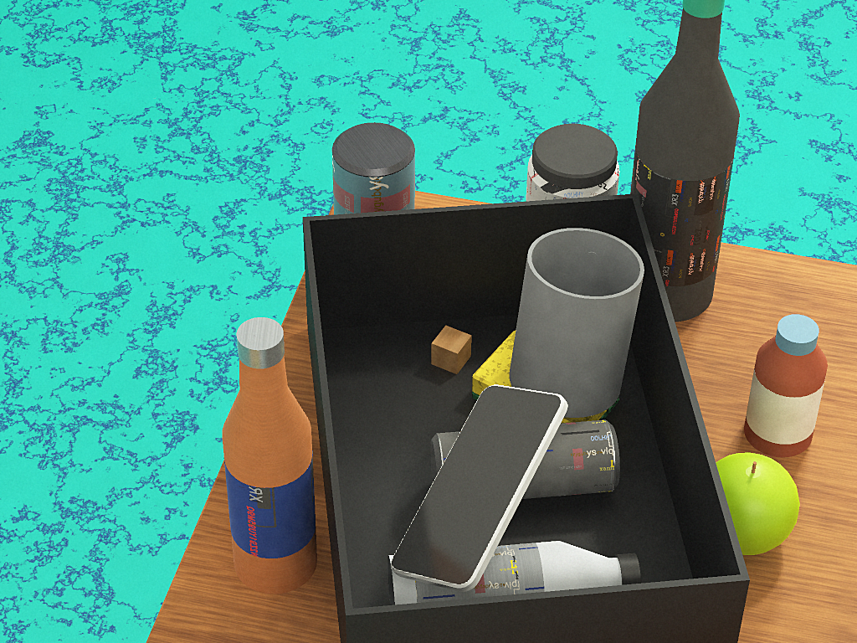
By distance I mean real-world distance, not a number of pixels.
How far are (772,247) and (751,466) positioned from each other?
1577 mm

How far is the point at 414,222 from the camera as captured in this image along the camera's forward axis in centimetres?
154.4

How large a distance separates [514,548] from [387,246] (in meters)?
0.290

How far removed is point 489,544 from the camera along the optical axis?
132.7 centimetres

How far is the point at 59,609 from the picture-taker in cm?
247.6

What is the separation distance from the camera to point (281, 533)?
1.381m

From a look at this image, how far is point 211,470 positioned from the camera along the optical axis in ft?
8.667

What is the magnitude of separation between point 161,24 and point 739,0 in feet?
3.197

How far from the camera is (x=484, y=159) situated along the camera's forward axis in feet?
10.172

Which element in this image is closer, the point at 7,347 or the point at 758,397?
the point at 758,397

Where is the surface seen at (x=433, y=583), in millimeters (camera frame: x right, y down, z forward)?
(4, 175, 1338)

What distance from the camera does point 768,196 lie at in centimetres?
304.5

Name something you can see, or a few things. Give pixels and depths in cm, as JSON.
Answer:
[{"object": "block", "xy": [451, 349], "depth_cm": 156.5}, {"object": "bottle", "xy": [786, 389], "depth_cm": 147.3}]

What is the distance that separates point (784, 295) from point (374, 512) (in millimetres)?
408

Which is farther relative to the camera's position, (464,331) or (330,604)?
(464,331)

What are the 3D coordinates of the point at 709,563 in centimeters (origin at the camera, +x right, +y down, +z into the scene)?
(19.3, 16.6, 138.0)

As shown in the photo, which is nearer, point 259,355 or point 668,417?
point 259,355

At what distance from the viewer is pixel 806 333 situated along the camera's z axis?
146.0cm
